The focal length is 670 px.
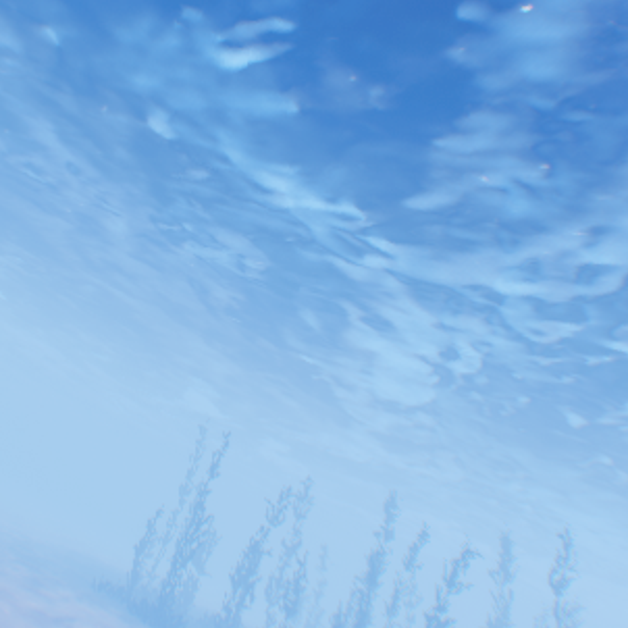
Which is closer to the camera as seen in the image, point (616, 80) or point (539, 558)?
point (616, 80)

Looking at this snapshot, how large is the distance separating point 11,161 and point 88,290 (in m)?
13.2

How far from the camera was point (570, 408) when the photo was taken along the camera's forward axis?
88.3ft

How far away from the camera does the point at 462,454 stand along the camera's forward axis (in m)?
38.6

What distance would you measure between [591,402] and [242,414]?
30514 millimetres

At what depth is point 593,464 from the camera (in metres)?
32.2

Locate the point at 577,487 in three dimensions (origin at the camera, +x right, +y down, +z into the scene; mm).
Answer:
(12224, 8240, 36499)

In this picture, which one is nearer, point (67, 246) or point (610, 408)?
point (610, 408)

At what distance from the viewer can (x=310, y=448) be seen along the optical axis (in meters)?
53.8

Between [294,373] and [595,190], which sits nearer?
[595,190]

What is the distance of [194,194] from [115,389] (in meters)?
48.7

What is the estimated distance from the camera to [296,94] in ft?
48.3

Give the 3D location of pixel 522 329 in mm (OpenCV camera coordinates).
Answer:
(6069, 361, 22124)

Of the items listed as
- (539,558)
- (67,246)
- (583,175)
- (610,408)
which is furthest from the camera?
(539,558)

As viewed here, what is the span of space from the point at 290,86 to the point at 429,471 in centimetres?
3508

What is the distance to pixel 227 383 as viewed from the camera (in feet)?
144

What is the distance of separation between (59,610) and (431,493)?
37.1 m

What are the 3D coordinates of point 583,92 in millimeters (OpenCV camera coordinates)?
(4535, -3926, 12581)

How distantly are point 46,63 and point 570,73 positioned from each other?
1233 centimetres

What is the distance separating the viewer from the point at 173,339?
38465 millimetres

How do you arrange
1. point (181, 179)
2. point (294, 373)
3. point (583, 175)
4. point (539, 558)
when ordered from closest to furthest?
1. point (583, 175)
2. point (181, 179)
3. point (294, 373)
4. point (539, 558)

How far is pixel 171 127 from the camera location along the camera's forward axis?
17460 mm

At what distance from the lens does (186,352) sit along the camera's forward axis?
132 feet
